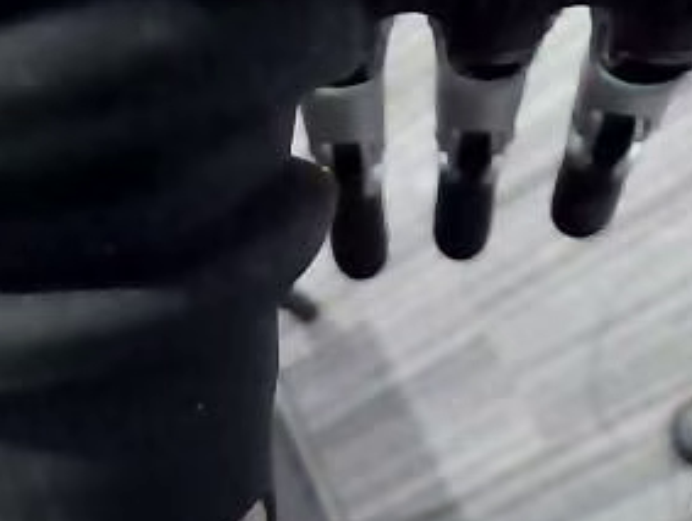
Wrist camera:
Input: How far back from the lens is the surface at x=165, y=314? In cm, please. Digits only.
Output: 5.7
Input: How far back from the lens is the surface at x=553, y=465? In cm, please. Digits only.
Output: 61.6
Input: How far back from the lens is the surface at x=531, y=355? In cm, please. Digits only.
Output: 65.2
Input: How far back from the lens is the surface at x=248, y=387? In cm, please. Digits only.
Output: 6.5
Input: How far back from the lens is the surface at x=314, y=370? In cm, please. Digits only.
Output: 75.6
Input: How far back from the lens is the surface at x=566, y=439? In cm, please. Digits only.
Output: 61.7
